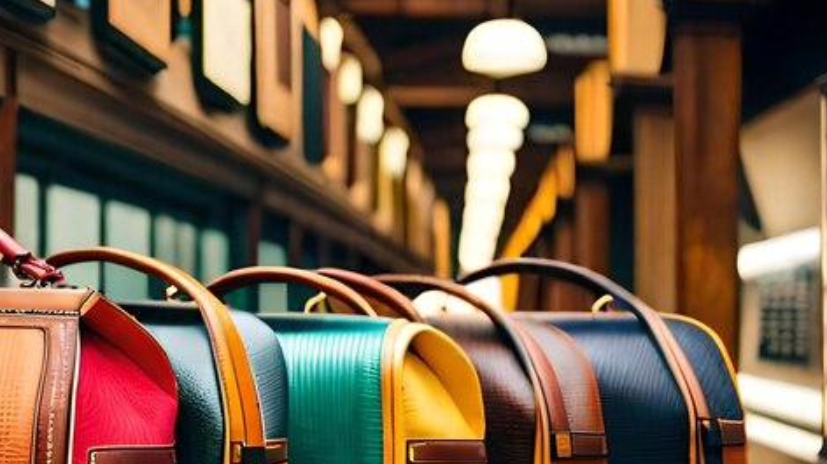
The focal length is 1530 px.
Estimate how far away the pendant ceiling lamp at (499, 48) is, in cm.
485.2
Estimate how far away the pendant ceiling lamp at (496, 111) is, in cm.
618.4
